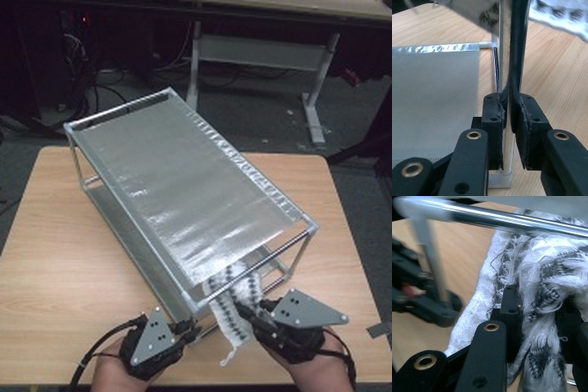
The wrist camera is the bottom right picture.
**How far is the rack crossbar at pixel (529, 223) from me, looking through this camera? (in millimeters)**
87 millimeters

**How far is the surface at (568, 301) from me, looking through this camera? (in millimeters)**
80 millimeters

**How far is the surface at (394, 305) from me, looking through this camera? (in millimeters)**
161 millimeters

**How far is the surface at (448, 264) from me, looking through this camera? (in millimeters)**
371 millimeters

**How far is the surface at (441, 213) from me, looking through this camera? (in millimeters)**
113 millimeters

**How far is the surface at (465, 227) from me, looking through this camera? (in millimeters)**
477 millimeters

